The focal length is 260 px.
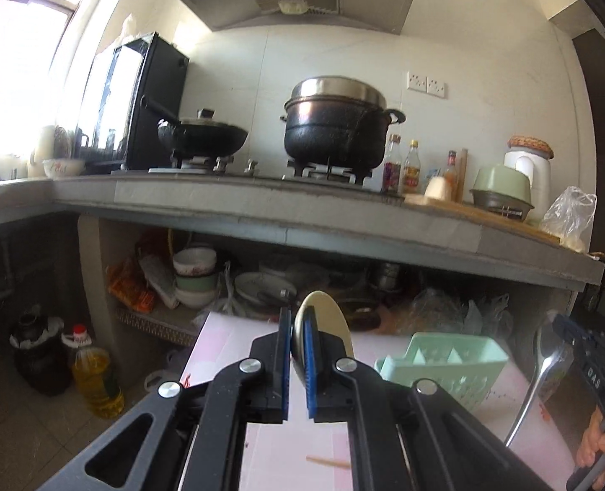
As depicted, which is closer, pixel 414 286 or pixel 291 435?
pixel 291 435

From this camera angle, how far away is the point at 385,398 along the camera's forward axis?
0.060 metres

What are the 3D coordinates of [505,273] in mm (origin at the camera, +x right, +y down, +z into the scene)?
(471, 60, 456)

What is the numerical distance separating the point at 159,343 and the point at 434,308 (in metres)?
1.046

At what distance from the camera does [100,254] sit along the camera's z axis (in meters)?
0.601

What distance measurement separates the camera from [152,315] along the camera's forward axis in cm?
67.5

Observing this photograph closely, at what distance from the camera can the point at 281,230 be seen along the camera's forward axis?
1.667 ft

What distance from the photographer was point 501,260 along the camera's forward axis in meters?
0.413

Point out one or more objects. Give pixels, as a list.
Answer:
- metal spoon [538,374]

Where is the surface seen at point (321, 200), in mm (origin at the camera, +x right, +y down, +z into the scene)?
(33, -78, 441)

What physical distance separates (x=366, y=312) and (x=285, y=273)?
310mm

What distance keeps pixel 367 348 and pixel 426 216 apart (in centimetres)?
28.6

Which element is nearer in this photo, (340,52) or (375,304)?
(375,304)

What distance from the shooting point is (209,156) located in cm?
71.1

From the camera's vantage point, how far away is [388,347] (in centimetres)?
49.7

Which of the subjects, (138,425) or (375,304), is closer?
(138,425)

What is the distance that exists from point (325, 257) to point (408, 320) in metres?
0.376

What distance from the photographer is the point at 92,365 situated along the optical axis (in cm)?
53.5
